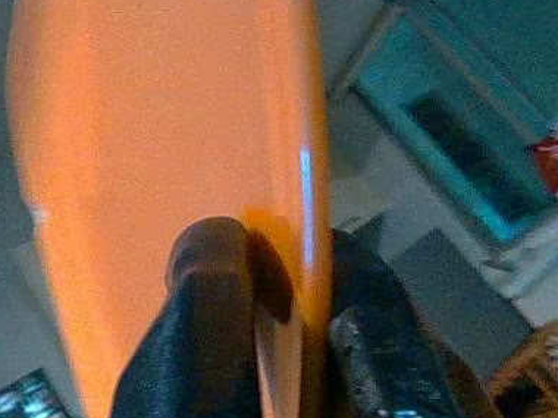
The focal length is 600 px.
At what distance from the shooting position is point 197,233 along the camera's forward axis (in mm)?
83

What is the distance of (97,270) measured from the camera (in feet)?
0.651

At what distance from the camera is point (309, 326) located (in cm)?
7.1

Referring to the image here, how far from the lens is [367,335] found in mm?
65

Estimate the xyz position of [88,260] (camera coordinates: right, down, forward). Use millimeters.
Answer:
(-67, 18, 203)

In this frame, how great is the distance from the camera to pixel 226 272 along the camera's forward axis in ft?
0.234

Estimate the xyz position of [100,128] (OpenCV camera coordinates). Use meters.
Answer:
(-0.054, -0.024, 0.175)

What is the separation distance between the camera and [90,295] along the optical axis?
8.01 inches

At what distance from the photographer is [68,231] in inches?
8.33

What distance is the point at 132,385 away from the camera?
0.207 ft

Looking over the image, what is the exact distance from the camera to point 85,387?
8.16 inches

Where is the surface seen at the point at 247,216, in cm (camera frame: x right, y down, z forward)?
(-0.5, 0.1, 9.8)
